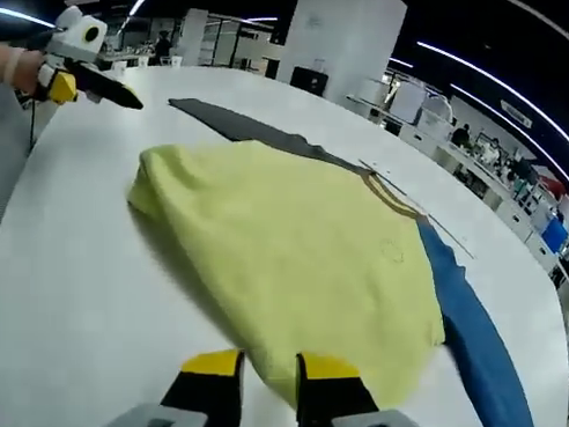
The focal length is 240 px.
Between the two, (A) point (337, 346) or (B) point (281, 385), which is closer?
(B) point (281, 385)

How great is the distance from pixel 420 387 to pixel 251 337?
5.24 inches

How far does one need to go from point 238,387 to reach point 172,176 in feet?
0.535

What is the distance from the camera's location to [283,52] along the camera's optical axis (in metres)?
2.802

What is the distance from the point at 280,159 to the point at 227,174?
109 millimetres

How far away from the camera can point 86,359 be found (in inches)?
3.24

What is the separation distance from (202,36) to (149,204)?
6.280m

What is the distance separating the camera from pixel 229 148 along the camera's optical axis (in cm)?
29.4

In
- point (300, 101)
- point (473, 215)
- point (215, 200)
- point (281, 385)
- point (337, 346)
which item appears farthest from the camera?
point (300, 101)

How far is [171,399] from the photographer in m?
0.057

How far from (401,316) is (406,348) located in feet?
0.098

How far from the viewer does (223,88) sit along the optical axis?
0.749 m

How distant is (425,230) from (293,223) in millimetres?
206

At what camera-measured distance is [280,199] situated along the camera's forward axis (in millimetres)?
248

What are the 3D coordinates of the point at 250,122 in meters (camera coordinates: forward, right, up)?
(0.465, -0.066, 0.185)

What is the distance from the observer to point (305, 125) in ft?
1.847

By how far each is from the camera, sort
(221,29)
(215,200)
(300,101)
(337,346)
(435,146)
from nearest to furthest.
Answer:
1. (337,346)
2. (215,200)
3. (300,101)
4. (435,146)
5. (221,29)

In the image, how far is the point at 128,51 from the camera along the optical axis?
3410 mm

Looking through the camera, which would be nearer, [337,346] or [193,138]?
[337,346]

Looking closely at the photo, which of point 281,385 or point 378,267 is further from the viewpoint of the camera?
point 378,267

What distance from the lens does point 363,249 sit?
0.737ft

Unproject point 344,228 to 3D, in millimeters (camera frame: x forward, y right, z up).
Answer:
(242, 60, -15)

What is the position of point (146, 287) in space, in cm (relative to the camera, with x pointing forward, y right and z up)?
(13.5, -9.0, -4.7)
